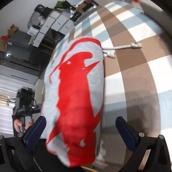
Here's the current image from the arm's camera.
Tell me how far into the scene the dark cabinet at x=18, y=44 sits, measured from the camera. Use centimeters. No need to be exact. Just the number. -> 115
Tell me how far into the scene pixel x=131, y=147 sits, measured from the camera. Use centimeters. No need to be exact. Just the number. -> 6
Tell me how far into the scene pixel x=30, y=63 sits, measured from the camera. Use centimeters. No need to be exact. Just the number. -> 190
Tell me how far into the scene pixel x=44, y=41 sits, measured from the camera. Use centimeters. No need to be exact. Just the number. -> 149
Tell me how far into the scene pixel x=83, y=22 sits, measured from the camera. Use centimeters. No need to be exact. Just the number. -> 37
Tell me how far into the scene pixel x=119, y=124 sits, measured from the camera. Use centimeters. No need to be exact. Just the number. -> 10
